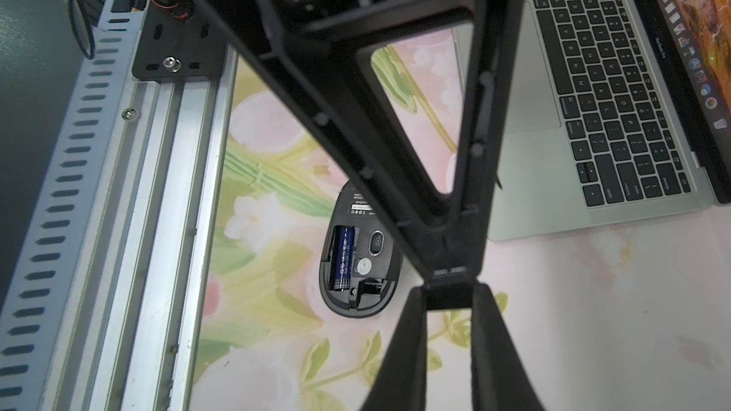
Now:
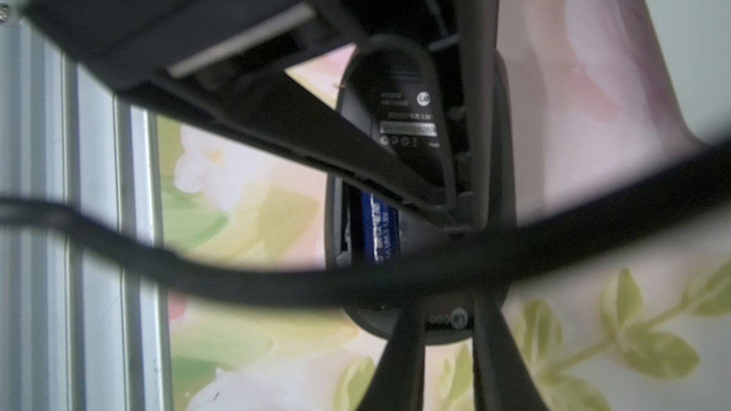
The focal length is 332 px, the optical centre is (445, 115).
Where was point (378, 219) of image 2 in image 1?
[352, 257]
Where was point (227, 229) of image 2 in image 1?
[253, 262]
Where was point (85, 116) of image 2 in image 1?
[168, 184]
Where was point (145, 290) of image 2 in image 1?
[189, 296]
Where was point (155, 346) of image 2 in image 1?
[189, 332]
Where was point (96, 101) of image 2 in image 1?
[179, 177]
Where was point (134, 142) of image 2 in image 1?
[201, 204]
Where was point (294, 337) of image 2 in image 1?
[284, 327]
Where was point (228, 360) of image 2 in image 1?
[239, 341]
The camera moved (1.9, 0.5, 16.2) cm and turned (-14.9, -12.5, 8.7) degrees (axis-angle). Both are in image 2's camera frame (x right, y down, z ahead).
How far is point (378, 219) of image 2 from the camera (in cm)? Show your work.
Same point in image 1: (352, 257)
Lens distortion: small, but non-square pixels can throw off triangulation
Estimated depth ~ 10.5 cm
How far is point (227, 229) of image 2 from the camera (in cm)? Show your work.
Same point in image 1: (253, 262)
Lens distortion: small, but non-square pixels can throw off triangulation
Estimated depth ~ 14.4 cm
